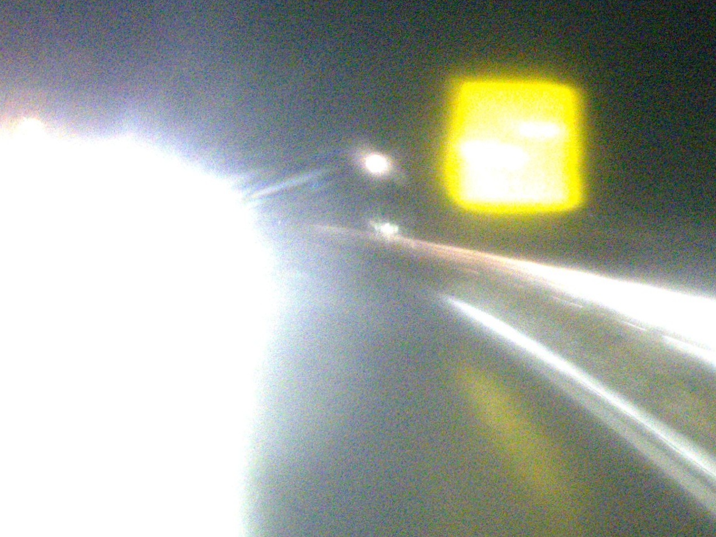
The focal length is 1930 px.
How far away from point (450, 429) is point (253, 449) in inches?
1282

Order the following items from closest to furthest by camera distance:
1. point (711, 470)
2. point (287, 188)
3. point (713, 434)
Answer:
1. point (711, 470)
2. point (713, 434)
3. point (287, 188)

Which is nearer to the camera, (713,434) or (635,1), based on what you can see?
(713,434)

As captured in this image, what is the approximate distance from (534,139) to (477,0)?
345 centimetres

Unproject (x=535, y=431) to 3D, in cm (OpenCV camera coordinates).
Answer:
(409, 375, 4476)

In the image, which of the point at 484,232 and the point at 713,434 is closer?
the point at 713,434

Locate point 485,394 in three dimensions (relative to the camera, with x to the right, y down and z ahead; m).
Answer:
(2.97, 2.91, 44.85)

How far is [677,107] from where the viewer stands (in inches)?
1744

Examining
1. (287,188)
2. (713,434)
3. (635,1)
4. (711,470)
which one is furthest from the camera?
(287,188)

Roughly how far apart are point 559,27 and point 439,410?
924 centimetres

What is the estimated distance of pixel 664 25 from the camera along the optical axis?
1741 inches

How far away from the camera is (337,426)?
4477 centimetres

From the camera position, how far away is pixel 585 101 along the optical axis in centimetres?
4470

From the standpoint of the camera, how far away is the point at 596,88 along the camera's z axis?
44571 mm

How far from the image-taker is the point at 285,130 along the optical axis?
60.4 meters

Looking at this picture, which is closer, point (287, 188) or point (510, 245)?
point (510, 245)

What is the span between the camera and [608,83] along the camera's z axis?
44.5 metres

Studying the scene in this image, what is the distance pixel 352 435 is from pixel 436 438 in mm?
1946

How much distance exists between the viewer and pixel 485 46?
146 feet

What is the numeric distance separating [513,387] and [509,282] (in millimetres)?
2402

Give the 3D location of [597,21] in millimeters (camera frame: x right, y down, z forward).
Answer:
(5509, -5660, 44342)

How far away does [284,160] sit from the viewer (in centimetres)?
6040

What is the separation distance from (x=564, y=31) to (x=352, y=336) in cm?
855
